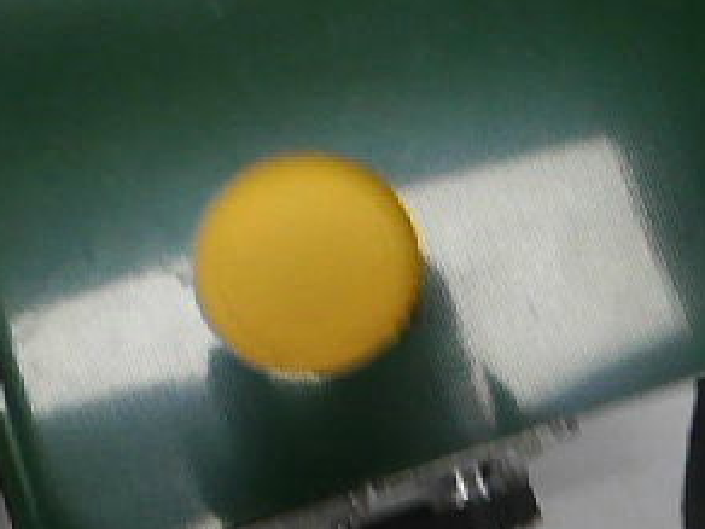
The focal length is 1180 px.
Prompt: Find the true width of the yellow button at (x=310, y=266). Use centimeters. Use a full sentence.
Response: The true width of the yellow button at (x=310, y=266) is 3.7 centimeters.

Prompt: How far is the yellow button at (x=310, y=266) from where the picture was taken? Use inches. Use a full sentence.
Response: From the viewpoint of this photo, the yellow button at (x=310, y=266) is 7.6 inches away.

